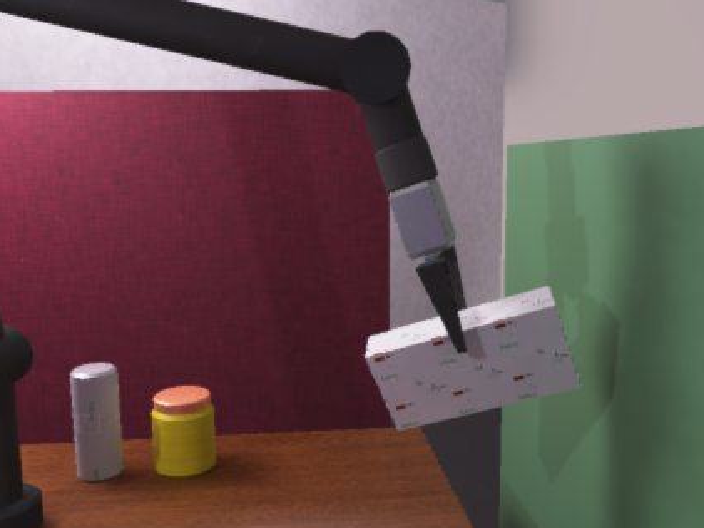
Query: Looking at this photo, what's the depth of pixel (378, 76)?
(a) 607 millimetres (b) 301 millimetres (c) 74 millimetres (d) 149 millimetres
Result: (a) 607 millimetres
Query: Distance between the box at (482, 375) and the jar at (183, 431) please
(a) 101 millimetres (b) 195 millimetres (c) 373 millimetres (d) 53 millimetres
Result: (c) 373 millimetres
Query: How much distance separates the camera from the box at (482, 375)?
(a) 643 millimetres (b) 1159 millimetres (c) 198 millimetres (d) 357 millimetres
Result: (a) 643 millimetres
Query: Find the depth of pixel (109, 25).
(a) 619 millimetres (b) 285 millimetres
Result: (a) 619 millimetres
